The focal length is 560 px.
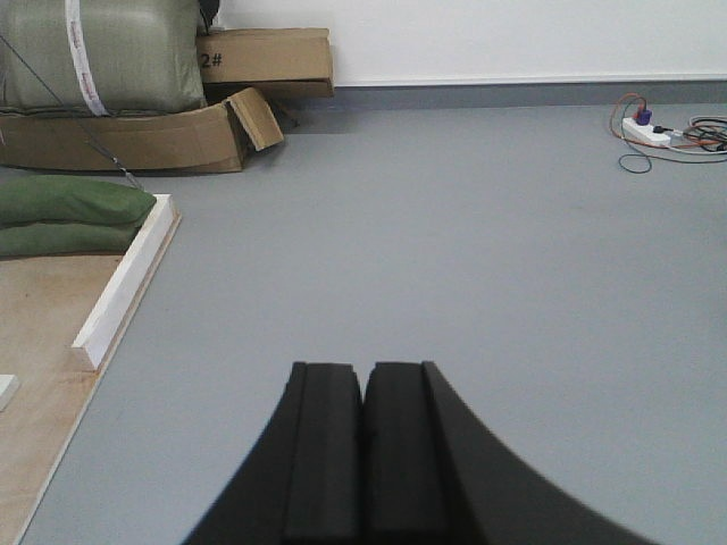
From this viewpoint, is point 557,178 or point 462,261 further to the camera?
point 557,178

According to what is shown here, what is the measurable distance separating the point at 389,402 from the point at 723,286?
5.571 ft

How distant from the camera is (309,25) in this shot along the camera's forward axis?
2.332 metres

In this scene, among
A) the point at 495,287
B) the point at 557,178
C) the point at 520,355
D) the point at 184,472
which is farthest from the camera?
the point at 557,178

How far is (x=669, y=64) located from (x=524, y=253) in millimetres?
1405

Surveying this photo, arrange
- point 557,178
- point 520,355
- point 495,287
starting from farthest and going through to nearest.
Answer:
point 557,178, point 495,287, point 520,355

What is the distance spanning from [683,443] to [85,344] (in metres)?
1.285

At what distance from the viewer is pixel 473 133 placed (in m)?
2.324

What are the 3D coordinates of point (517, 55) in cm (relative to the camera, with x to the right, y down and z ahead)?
(65.3, -84.4, 240.3)

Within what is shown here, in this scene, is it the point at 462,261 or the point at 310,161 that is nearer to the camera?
the point at 462,261

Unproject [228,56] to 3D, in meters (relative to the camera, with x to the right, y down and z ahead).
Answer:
(-0.510, -0.747, 2.135)

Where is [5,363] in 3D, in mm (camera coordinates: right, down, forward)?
(-847, 262, 1334)

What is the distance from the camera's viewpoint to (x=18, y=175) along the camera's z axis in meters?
2.132

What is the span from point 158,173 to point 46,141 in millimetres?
388

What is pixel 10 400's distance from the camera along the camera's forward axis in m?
1.244

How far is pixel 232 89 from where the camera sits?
2.170 metres

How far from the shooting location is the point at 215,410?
1223 mm

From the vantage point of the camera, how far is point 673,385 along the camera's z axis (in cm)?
125.0

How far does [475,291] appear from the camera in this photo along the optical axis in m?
1.522

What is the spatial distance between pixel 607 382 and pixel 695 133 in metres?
1.496

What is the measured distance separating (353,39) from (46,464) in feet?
6.259

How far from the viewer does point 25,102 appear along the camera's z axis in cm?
184.6
